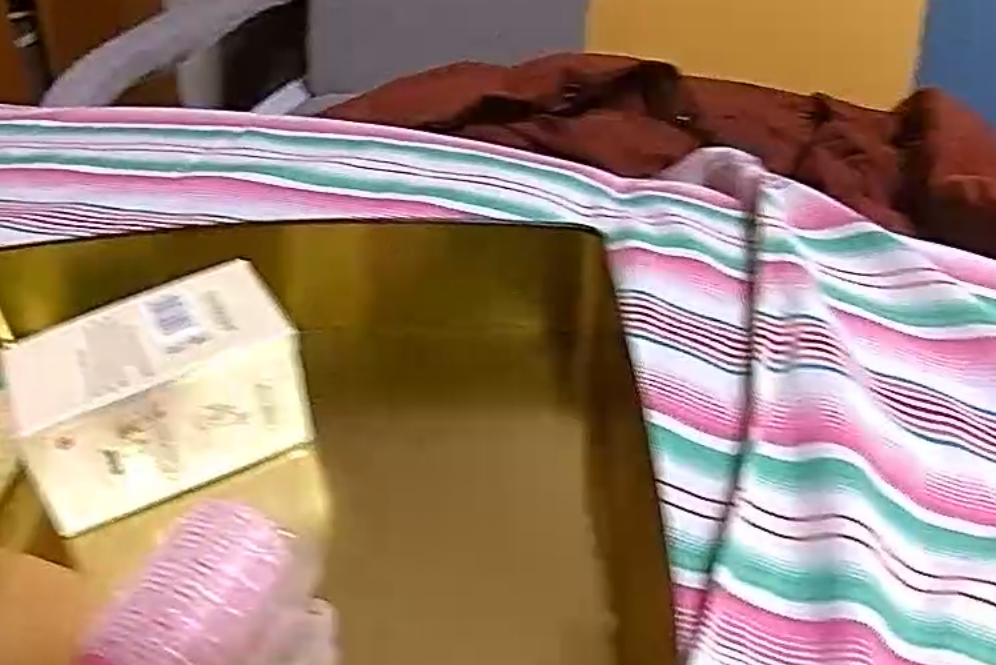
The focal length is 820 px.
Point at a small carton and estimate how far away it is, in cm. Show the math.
Pixel: (165, 389)
Edges: (19, 448), (296, 341)
Span in pixels = √((296 − 19)² + (448 − 341)²) = 297 px
Real span ≈ 9.6 cm
Depth = focal length × real span / span in pixels = 820 × 9.6 / 297 = 26.5 cm
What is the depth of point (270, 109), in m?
1.047
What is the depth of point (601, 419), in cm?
28.3
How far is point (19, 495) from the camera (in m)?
0.289
